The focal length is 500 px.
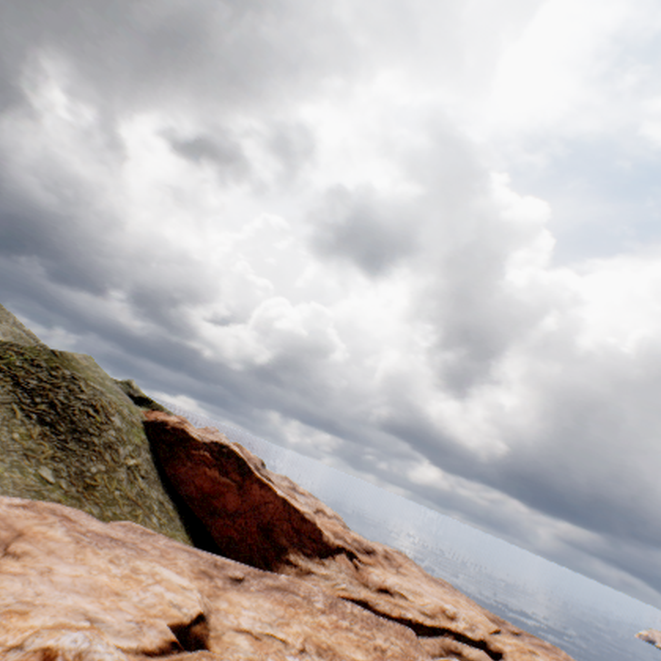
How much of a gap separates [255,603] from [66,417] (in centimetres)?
2166

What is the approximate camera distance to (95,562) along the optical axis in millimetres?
27581

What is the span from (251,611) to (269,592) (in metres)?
3.21

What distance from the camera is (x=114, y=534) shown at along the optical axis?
32.1 meters

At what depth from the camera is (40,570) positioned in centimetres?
2473

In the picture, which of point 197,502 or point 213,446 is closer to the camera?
point 197,502

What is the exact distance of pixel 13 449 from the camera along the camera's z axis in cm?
3536

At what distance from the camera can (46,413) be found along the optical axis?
40697 millimetres

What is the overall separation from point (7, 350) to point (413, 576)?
53036 mm

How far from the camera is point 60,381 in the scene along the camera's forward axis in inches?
1779

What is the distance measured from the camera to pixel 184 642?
82.9 feet

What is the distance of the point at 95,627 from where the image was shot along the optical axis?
2207 cm

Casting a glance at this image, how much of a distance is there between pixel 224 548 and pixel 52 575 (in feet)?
83.3

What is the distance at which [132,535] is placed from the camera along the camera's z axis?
111ft

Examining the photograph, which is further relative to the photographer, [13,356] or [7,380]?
[13,356]

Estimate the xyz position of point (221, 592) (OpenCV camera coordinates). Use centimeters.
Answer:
(-735, 1737, 3358)

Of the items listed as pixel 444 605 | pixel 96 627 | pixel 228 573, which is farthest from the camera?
pixel 444 605

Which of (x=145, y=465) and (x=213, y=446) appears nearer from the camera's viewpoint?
(x=145, y=465)

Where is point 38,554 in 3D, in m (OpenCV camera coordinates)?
(-15.23, 11.66, 25.92)

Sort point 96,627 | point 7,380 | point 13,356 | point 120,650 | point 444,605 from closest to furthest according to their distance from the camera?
point 120,650, point 96,627, point 7,380, point 13,356, point 444,605

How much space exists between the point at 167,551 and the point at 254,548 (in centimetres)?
1650

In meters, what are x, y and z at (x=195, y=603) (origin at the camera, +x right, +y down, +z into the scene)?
(-7.45, 14.96, 27.72)

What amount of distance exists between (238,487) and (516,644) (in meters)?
31.6
